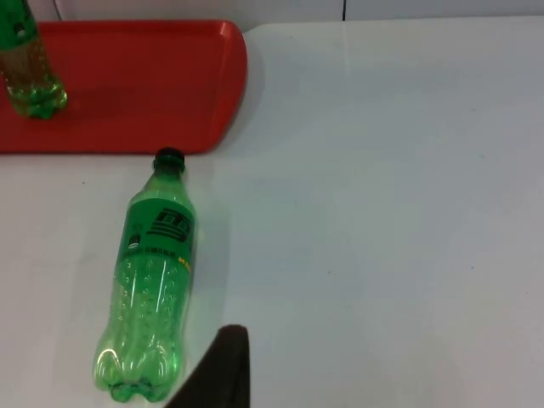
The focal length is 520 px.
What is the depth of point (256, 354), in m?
0.42
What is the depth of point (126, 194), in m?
0.54
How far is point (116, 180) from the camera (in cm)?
55.0
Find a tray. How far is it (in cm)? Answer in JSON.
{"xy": [151, 85], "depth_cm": 64.8}
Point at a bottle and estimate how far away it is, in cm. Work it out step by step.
Position in the image: (138, 350)
Edge pixels: (115, 268), (190, 285)
Size in pixels = √((190 − 115)² + (285 − 268)²) = 77 px
Physical size ≈ 6.1 cm
Distance from the camera = focal length × physical size / size in pixels = 520 × 6.1 / 77 = 41.2 cm
